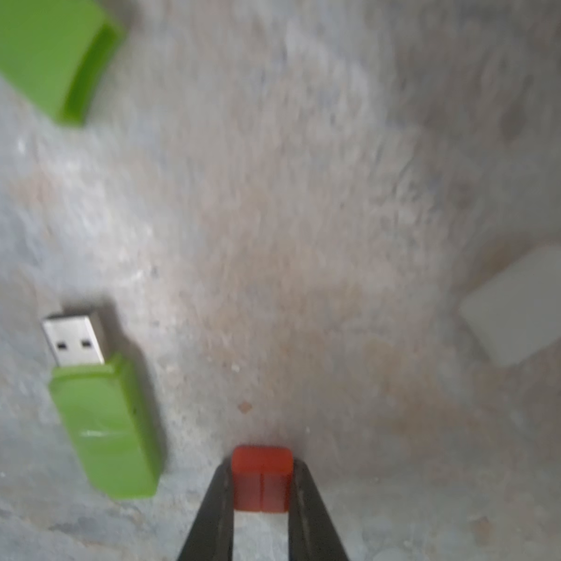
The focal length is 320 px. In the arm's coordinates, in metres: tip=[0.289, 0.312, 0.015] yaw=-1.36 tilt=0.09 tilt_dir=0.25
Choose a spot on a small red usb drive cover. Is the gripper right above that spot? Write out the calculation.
Small red usb drive cover: pixel (261, 479)
Where the gripper would land: (261, 476)
Error right in the picture ≈ 0.000 m
Error up in the picture ≈ 0.008 m
Picture right, in the arm's axes = (cos(yaw), sin(yaw)) = (cos(-1.36), sin(-1.36)) = (0.209, -0.978)
Picture up, in the arm's axes = (-sin(yaw), cos(yaw)) = (0.978, 0.209)
Move = error right * picture right + error up * picture up = 0.000 * (0.209, -0.978) + 0.008 * (0.978, 0.209) = (0.008, 0.002) m
Target = tip + move = (0.289, 0.312) + (0.008, 0.002) = (0.297, 0.314) m
Distance to move = sqrt(0.008^2 + 0.002^2) = 0.008 m
Lined up (within 0.02 m)? 0.008 < 0.02, so yes
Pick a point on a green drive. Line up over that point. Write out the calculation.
Green drive: pixel (99, 413)
Where the gripper would land: (261, 476)
Error right in the picture ≈ -0.040 m
Error up in the picture ≈ 0.028 m
Picture right, in the arm's axes = (cos(yaw), sin(yaw)) = (cos(-1.36), sin(-1.36)) = (0.209, -0.978)
Picture up, in the arm's axes = (-sin(yaw), cos(yaw)) = (0.978, 0.209)
Move = error right * picture right + error up * picture up = -0.040 * (0.209, -0.978) + 0.028 * (0.978, 0.209) = (0.019, 0.045) m
Target = tip + move = (0.289, 0.312) + (0.019, 0.045) = (0.308, 0.357) m
Distance to move = sqrt(0.019^2 + 0.045^2) = 0.049 m
Lined up before moving (within 0.02 m)? 0.049 >= 0.02, so no
